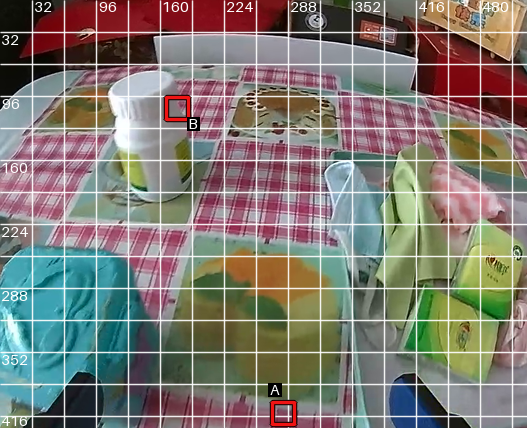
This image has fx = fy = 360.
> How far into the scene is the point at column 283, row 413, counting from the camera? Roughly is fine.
Approx. 18 centimetres
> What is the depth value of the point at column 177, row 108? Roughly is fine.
Approx. 25 centimetres
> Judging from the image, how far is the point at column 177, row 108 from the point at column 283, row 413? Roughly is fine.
Approx. 22 centimetres
